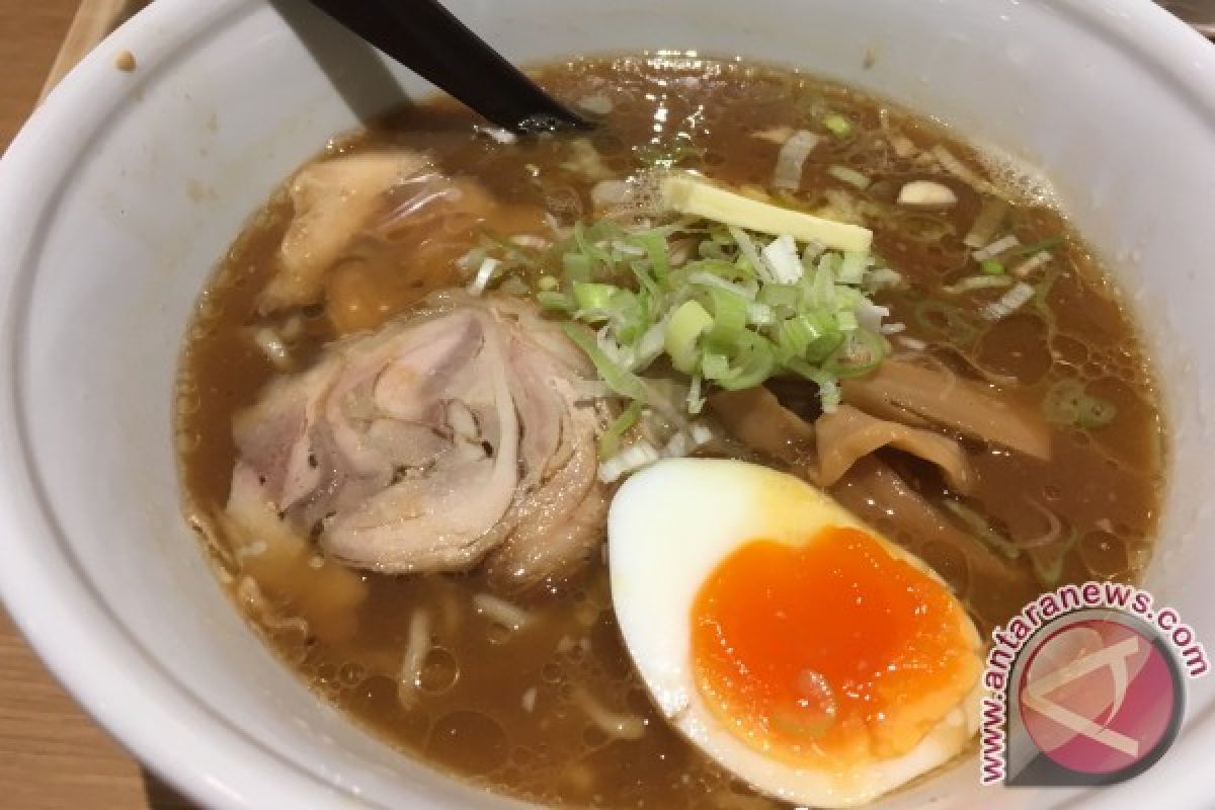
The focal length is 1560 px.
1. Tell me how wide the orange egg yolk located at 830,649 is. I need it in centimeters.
3.6 cm
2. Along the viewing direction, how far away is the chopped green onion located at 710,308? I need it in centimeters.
21.6 cm
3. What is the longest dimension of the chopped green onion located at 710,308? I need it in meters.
0.059 m
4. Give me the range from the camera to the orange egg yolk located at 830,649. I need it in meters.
0.196 m
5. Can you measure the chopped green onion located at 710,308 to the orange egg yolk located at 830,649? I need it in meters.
0.050 m
